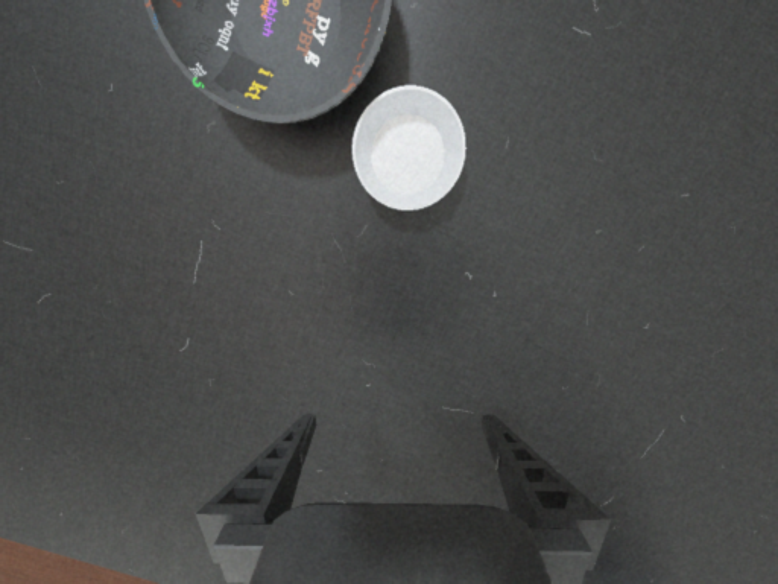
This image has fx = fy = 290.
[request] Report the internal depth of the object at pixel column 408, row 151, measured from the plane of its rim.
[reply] 1.3 cm
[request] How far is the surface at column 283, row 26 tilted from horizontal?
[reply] 0 degrees
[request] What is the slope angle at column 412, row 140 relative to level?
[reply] 0 degrees
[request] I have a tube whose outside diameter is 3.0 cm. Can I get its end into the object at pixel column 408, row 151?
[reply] Yep
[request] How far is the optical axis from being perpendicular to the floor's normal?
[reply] 73 degrees
